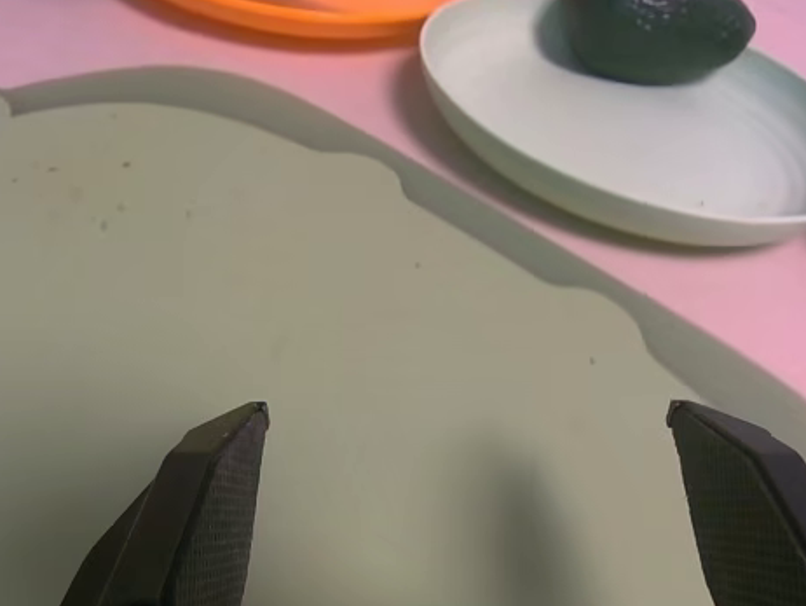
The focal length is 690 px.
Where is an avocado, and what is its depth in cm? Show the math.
Location: (655, 27)
Edges: (564, 26), (754, 26)
Apparent size = 754 - 564 = 190 px
Real size ≈ 9.2 cm
Depth = focal length · real size / apparent size = 690 · 9.2 / 190 = 33.4 cm
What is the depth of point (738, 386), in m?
0.219
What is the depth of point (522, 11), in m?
0.350
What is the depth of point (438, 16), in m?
0.305
